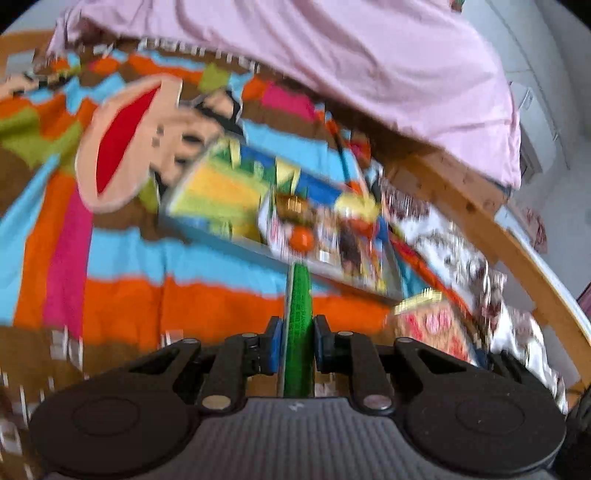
Q: How far is the thin green snack packet at <299, 325> from where the picture was taken in inches? Number only.
A: 5.5
Q: Tell me how far into the scene the spot at pixel <210, 117> sits, measured from the camera. I need it in inches. Number only.
A: 18.0
Q: The thin green snack packet at <299, 325> is how far from the spot at pixel <420, 351> in inches? Number only.
A: 2.7
